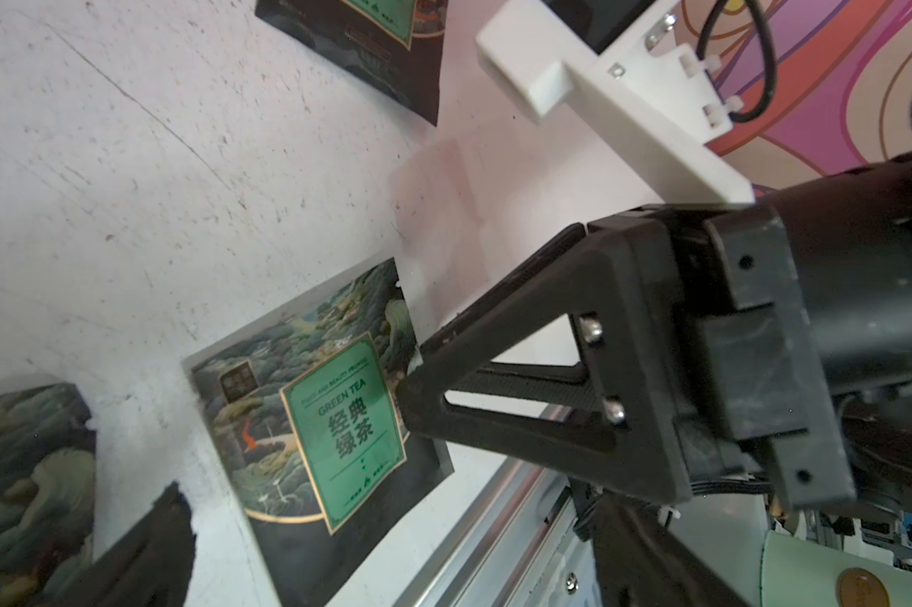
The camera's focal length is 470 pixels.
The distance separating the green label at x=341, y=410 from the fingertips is 6.6 centimetres.
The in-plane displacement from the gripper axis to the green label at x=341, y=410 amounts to 1.7 centimetres left and 2.7 centimetres down.
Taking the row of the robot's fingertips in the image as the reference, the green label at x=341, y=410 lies above it.
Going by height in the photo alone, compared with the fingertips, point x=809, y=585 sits lower.
